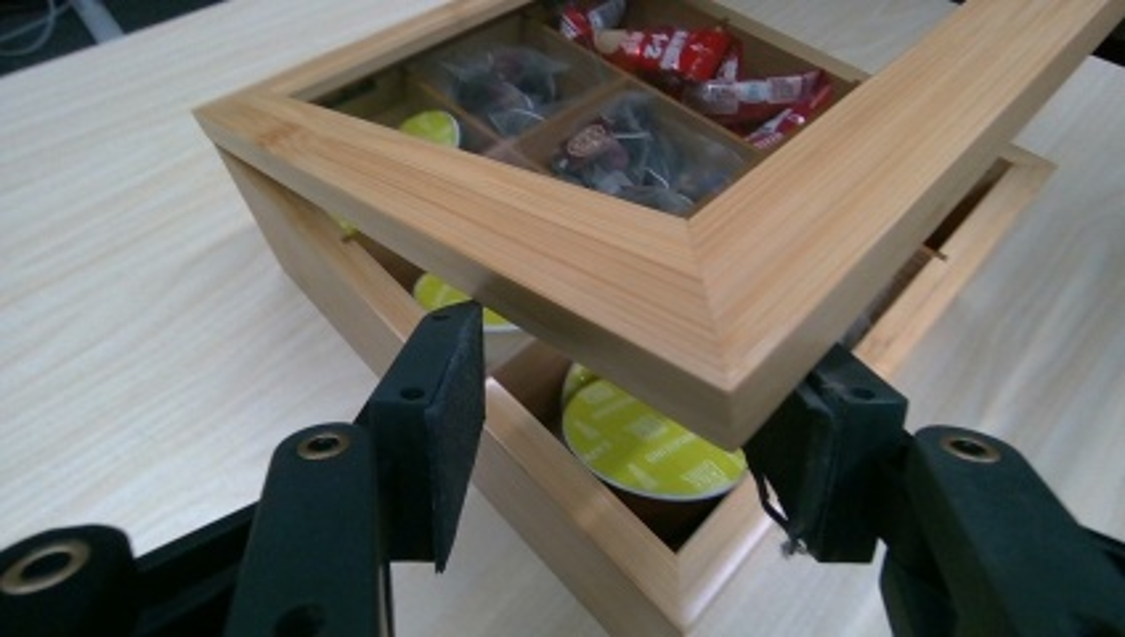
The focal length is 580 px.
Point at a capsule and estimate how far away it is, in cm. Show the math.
Position in the image: (651, 444)
Edges: (563, 408), (720, 492)
Size in pixels = √((720 − 563)² + (492 − 408)²) = 178 px
True size ≈ 4.8 cm
Distance from the camera = focal length × true size ÷ size in pixels = 580 × 4.8 ÷ 178 = 15.6 cm
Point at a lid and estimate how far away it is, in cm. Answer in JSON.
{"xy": [638, 280], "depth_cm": 7.8}
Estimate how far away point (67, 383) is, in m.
0.237
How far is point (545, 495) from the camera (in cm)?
14.4
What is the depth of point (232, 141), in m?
0.193
